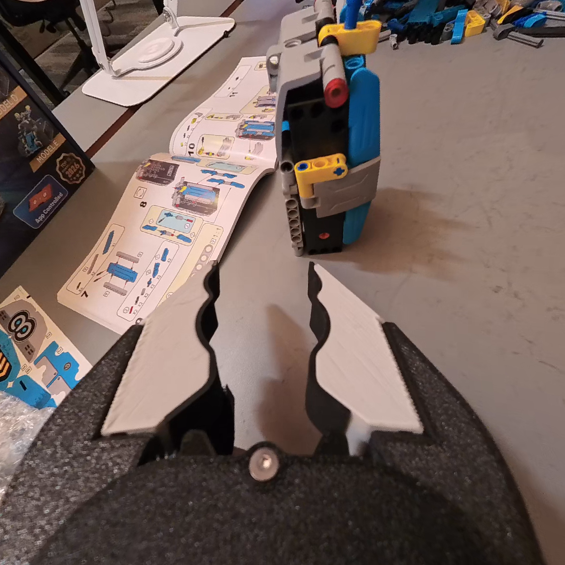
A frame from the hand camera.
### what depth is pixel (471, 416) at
~66 mm

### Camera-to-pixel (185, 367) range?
~74 mm

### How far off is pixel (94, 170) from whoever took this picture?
~304 mm

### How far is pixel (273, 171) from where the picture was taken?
~243 mm

